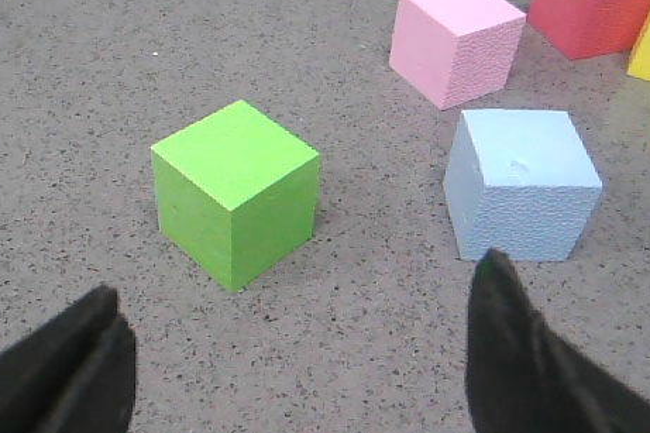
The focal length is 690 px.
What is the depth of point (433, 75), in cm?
47.6
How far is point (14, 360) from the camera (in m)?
0.08
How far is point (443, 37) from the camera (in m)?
0.45
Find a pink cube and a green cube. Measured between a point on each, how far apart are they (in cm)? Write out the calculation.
Pink cube: pixel (454, 40), depth ≈ 44.5 cm
Green cube: pixel (236, 181), depth ≈ 32.7 cm
Difference across the image ≈ 15.6 cm
Depth difference = 44.5 - 32.7 = 11.8 cm
Distance = √(difference across the image² + depth difference²) = √(15.6² + 11.8²) = 19.6 cm
